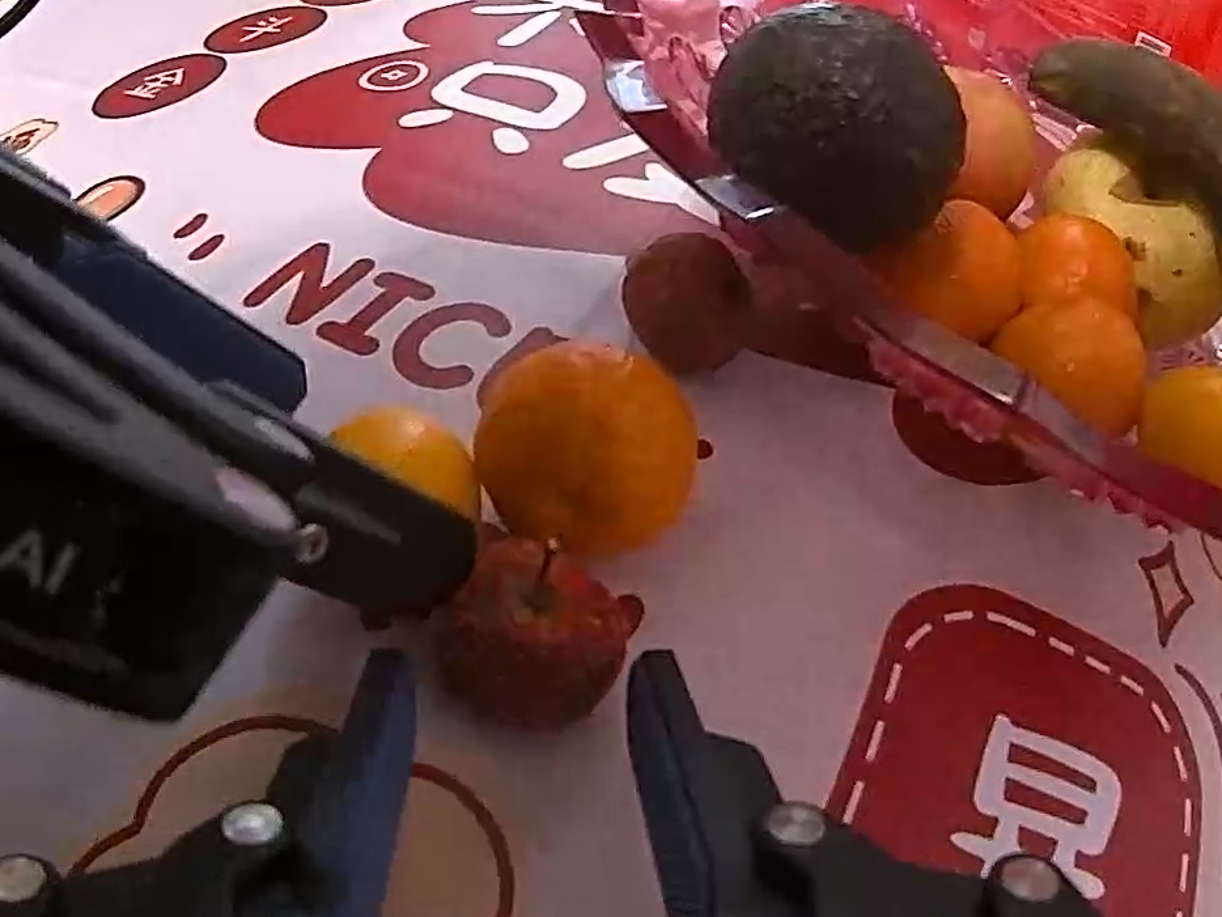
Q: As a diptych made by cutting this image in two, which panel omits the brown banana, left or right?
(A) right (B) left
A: (B) left
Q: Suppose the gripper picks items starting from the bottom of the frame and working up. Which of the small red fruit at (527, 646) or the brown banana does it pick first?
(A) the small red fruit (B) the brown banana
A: (A) the small red fruit
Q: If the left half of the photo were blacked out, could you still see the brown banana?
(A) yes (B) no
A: (A) yes
